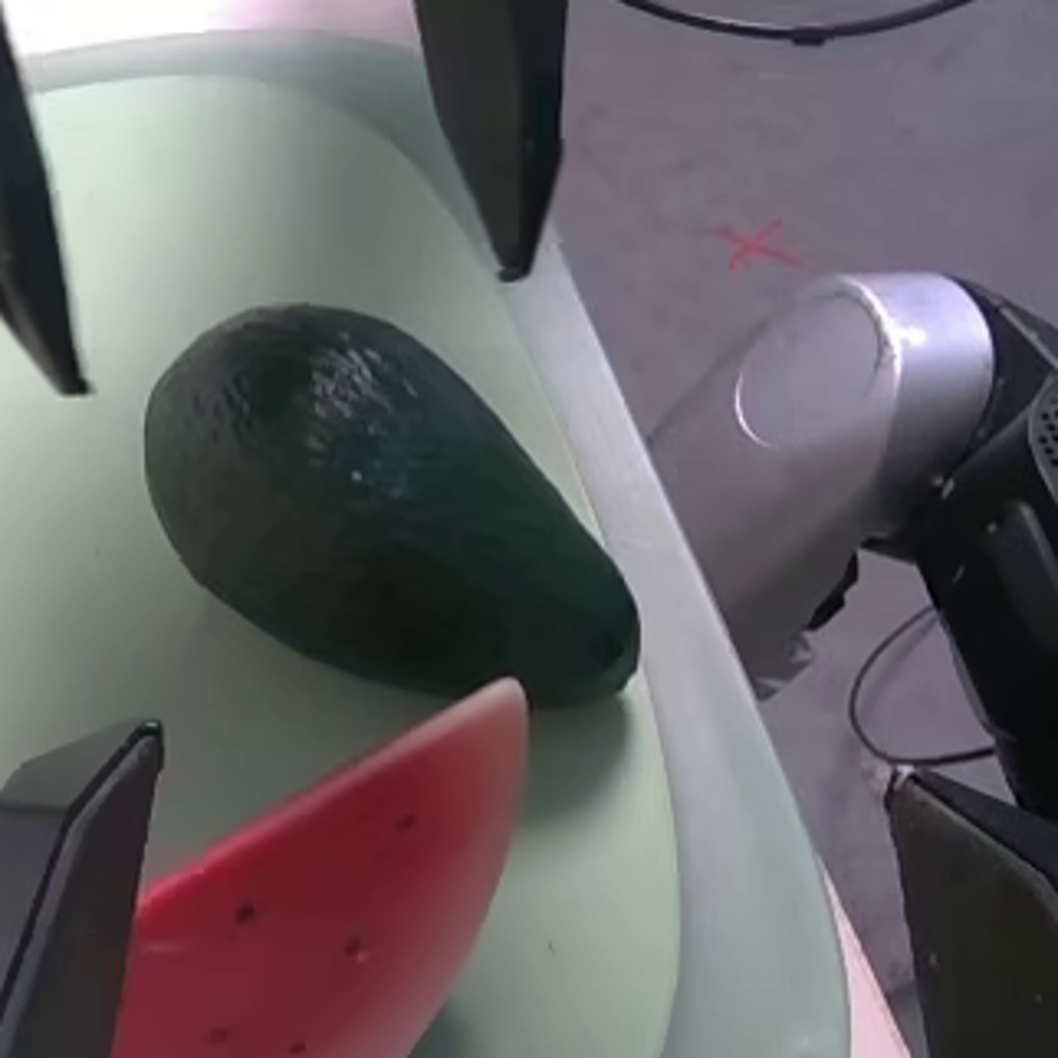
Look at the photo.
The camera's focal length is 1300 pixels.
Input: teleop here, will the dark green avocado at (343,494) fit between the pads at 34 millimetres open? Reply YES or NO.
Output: NO.
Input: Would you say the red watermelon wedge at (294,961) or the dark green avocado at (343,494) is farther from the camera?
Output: dark green avocado
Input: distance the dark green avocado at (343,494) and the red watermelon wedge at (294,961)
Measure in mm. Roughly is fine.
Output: 88
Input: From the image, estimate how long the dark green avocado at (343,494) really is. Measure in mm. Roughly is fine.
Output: 92
